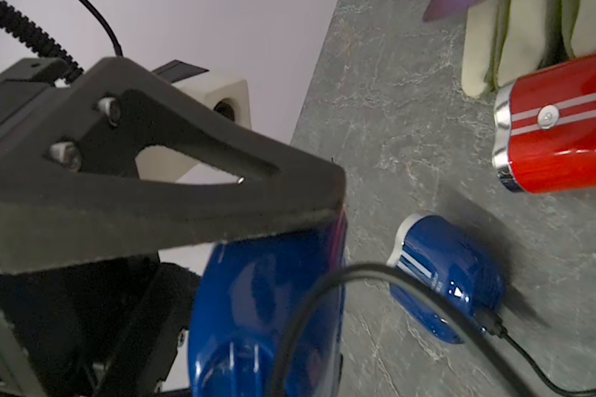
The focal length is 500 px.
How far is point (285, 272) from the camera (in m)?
0.108
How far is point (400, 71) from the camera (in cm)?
39.4
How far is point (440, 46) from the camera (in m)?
0.353
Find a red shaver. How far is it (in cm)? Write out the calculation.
Position in the image: (580, 119)
Opposite edges: (570, 61), (588, 187)
Span in pixels = √((588 - 570)² + (187 - 61)²) = 127 px
Actual span ≈ 5.3 cm
Distance from the camera = focal length · actual span / span in pixels = 500 · 5.3 / 127 = 20.9 cm
